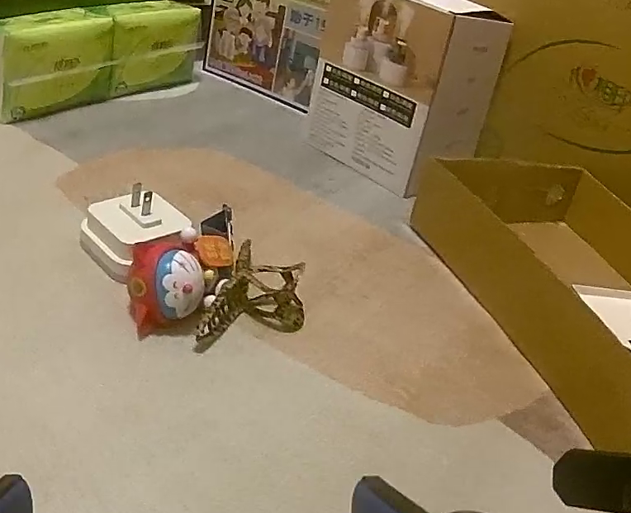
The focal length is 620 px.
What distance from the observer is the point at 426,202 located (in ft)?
1.65

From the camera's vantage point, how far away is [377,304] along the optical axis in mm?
419

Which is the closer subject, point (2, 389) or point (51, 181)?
point (2, 389)

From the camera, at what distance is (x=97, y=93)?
0.61 meters

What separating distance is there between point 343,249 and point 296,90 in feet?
1.00

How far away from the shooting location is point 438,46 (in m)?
0.50

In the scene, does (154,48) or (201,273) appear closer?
(201,273)

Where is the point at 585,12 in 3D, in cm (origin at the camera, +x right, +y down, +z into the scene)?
(27.5, -24.2, 53.5)

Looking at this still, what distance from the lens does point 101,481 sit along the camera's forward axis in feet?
0.82

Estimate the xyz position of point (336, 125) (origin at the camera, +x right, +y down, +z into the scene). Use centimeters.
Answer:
(2.3, -12.8, 60.0)

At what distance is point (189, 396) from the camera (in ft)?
1.01

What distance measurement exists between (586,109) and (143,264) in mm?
470

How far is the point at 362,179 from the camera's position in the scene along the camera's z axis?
1.931 feet

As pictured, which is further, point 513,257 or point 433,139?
point 433,139

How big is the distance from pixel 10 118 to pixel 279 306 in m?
0.35

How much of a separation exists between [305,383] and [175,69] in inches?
18.85

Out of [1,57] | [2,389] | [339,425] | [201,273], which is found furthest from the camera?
[1,57]

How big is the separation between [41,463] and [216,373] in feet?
0.36

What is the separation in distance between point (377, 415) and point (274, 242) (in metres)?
0.17

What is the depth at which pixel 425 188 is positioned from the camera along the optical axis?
0.50 metres

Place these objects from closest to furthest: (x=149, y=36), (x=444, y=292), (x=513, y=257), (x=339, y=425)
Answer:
(x=339, y=425), (x=513, y=257), (x=444, y=292), (x=149, y=36)

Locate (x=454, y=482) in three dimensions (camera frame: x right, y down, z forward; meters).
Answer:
(0.077, 0.115, 0.303)

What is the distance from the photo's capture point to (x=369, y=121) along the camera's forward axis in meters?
0.57
